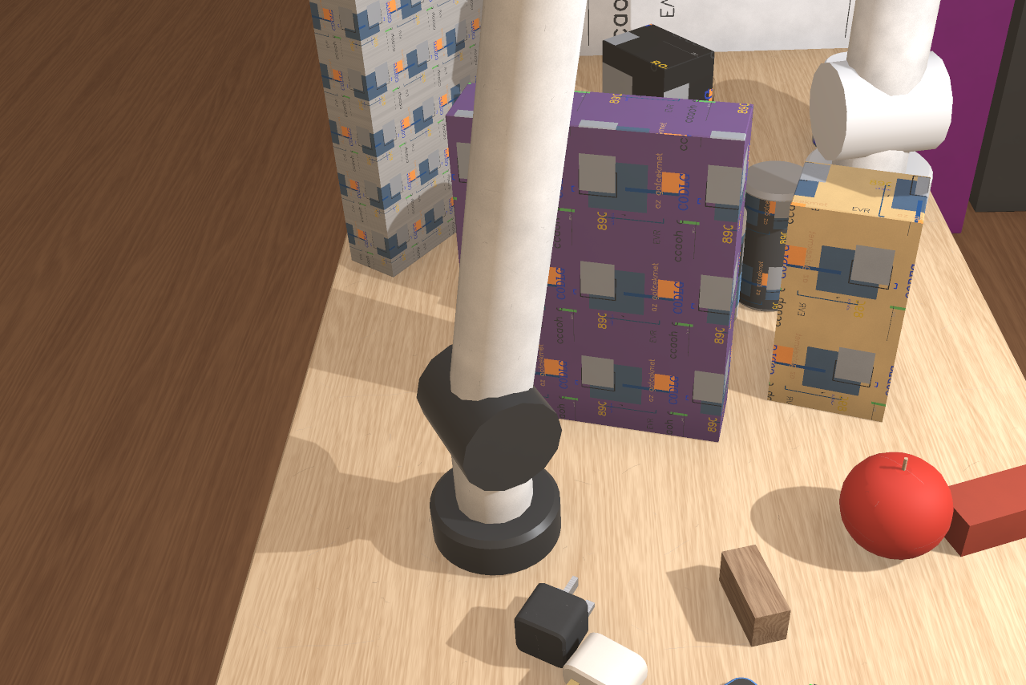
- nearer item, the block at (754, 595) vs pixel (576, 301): The block at (754, 595).
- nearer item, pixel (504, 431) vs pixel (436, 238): Pixel (504, 431).
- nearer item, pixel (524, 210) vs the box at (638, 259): Pixel (524, 210).
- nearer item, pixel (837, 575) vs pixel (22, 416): Pixel (837, 575).
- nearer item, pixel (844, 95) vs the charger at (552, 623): The charger at (552, 623).
